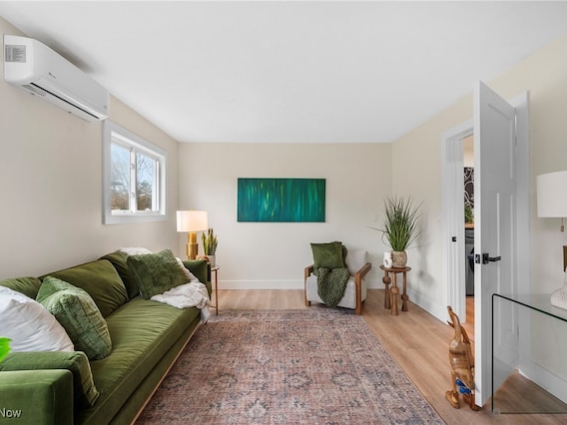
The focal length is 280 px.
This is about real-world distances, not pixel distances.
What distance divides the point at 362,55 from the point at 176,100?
1.88 m

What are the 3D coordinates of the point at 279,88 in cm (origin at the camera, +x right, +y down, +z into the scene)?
(-4, -115, 260)

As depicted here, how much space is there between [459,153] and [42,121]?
382 cm

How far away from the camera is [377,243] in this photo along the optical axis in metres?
4.57

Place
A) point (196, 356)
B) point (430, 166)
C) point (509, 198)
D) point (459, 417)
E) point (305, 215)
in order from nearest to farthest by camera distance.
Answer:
point (459, 417) → point (509, 198) → point (196, 356) → point (430, 166) → point (305, 215)

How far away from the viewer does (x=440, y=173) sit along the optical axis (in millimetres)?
3214

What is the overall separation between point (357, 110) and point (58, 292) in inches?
121

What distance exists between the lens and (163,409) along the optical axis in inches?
71.0

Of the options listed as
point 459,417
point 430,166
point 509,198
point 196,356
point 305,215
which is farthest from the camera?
point 305,215

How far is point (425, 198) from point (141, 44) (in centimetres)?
336

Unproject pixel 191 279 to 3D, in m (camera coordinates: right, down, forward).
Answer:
(-0.95, 0.69, 2.90)

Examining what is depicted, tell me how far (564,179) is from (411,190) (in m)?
2.41

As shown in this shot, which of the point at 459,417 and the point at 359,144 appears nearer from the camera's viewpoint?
the point at 459,417

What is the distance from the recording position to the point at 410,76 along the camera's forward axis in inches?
93.8

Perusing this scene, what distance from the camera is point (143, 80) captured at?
2.48 metres

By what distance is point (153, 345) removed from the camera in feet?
5.89

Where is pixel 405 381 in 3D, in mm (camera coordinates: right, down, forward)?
(906, 1251, 2071)

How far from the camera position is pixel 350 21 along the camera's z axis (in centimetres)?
172

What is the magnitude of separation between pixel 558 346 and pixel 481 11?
2204 mm

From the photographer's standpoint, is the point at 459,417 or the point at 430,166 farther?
the point at 430,166

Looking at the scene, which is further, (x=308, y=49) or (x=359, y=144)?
(x=359, y=144)

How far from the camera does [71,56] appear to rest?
82.7 inches

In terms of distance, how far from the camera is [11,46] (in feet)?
5.73
